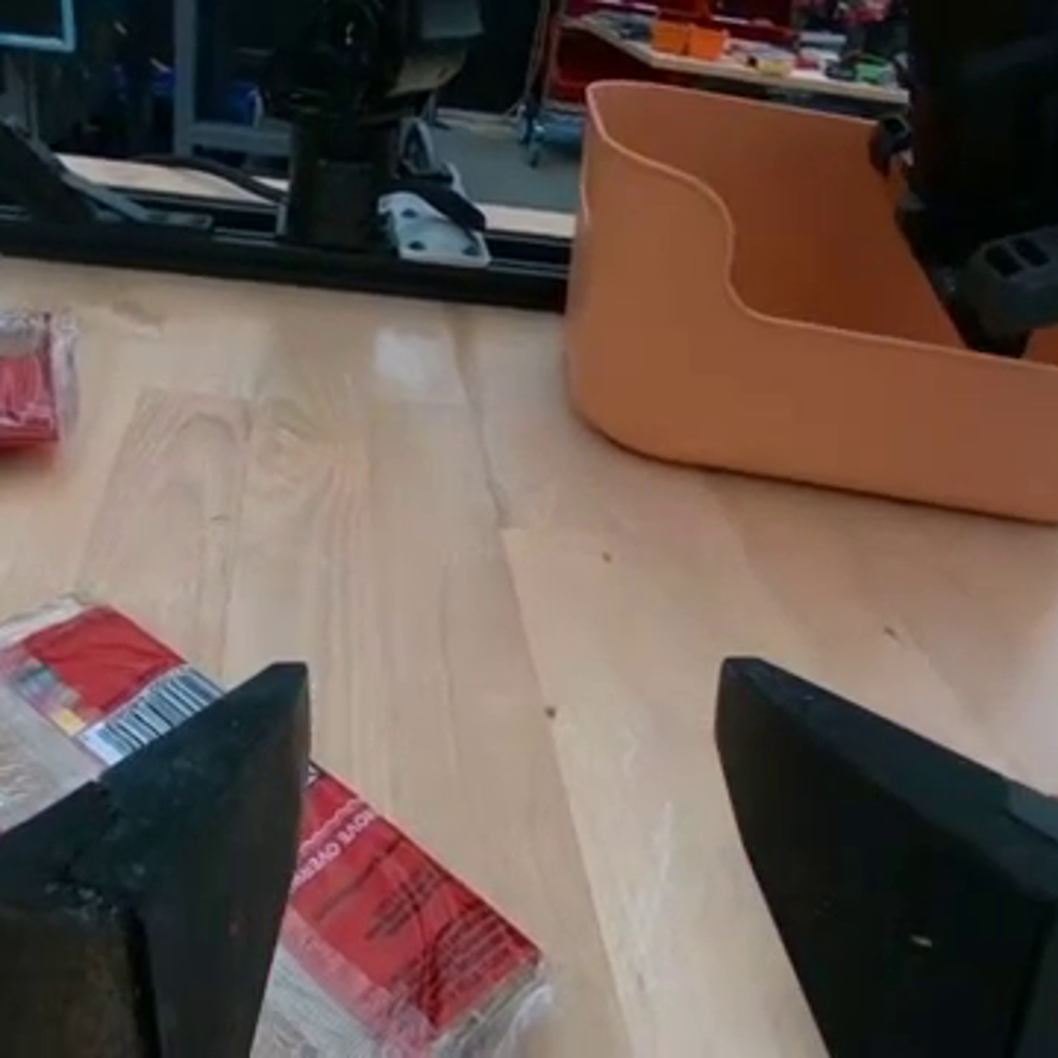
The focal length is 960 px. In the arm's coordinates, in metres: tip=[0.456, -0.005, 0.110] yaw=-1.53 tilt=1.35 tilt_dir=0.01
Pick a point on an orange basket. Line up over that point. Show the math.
Orange basket: pixel (771, 362)
Where the gripper would land: below the image
Offset right in the image ≈ 0.132 m
Offset up in the image ≈ 0.256 m
Image right, in the arm's axes = (cos(yaw), sin(yaw)) = (cos(-1.53), sin(-1.53)) = (0.041, -0.999)
Image up, in the arm's axes = (-sin(yaw), cos(yaw)) = (0.999, 0.041)
Move = offset right × image right + offset up × image up = 0.132 × (0.041, -0.999) + 0.256 × (0.999, 0.041) = (0.261, -0.121) m
Goal = tip + move = (0.456, -0.005) + (0.261, -0.121) = (0.717, -0.126) m
Distance to move = √(0.261² + (-0.121)²) = 0.288 m
Lined up to begin with (within 0.02 m)? 0.288 ≥ 0.02, so no
